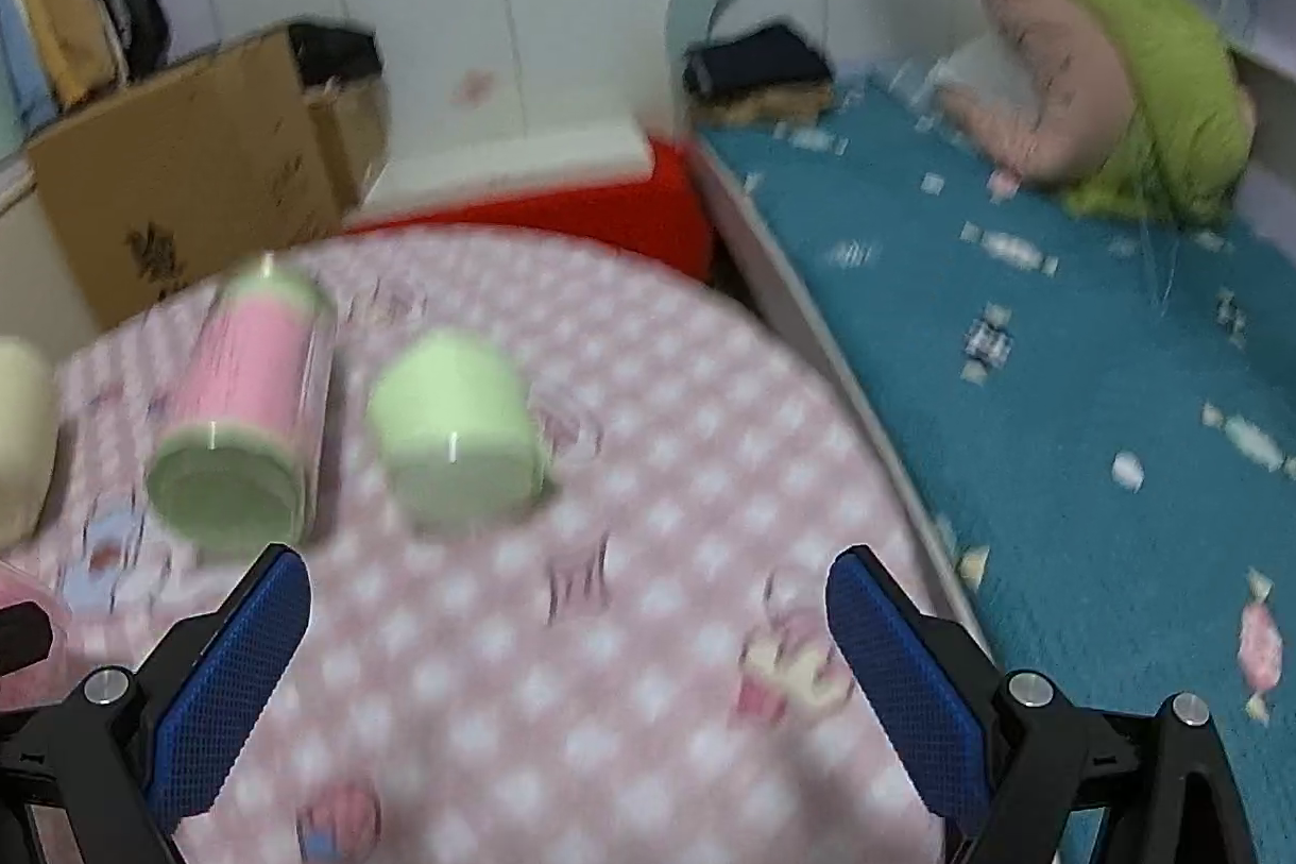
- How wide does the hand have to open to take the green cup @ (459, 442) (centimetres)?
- 5.4 cm, roughly.
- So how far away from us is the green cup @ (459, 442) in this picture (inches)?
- That's 8.3 in.
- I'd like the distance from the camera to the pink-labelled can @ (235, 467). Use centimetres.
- 20.9 cm or so.
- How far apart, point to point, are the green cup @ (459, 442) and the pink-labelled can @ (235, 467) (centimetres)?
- I get 8.2 cm.
